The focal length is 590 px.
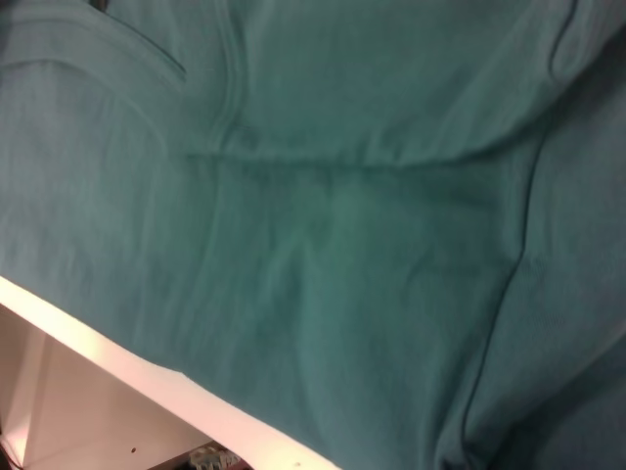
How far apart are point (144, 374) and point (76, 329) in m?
0.052

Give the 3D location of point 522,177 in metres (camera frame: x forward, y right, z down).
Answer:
(0.187, 0.064, -0.019)

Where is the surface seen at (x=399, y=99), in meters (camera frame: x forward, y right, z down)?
(0.203, 0.028, -0.047)

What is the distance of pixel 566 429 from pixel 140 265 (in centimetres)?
18.7

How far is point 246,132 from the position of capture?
0.791 ft

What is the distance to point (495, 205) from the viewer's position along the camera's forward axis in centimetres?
19.1

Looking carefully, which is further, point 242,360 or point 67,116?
point 67,116

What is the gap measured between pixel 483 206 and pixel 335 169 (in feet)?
0.190

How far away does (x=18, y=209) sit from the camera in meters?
0.326

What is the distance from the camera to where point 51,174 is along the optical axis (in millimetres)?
310

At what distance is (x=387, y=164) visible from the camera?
20.7cm

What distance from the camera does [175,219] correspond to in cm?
26.0

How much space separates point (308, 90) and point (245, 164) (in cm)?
4.0

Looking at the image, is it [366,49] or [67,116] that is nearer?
[366,49]

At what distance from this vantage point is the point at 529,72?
7.14 inches

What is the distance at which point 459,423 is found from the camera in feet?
0.630

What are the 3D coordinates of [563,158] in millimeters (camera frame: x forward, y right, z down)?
(179, 73, -24)

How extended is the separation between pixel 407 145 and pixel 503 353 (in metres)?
0.075

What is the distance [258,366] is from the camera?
23.8 cm

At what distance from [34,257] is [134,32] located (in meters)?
0.131

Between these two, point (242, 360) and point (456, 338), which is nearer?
point (456, 338)

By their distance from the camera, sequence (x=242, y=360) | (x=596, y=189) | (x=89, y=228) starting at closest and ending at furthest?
(x=596, y=189) → (x=242, y=360) → (x=89, y=228)

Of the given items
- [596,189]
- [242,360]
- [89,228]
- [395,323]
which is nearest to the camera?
[596,189]
